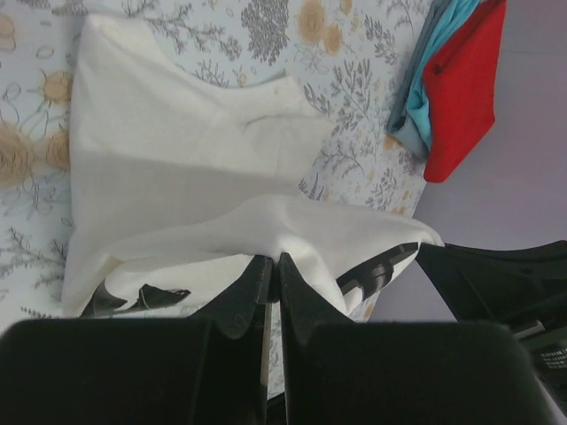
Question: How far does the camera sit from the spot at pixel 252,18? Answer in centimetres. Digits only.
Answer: 29

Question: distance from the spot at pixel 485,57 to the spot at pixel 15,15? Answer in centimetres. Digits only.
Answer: 58

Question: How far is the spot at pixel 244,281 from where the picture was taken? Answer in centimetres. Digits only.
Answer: 10

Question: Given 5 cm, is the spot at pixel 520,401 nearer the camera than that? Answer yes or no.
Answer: Yes.

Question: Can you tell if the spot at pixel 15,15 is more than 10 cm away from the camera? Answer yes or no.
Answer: Yes.

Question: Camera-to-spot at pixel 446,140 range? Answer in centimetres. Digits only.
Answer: 54

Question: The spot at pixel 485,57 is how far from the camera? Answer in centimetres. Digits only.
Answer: 52

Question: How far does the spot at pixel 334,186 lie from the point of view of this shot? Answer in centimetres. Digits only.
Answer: 48

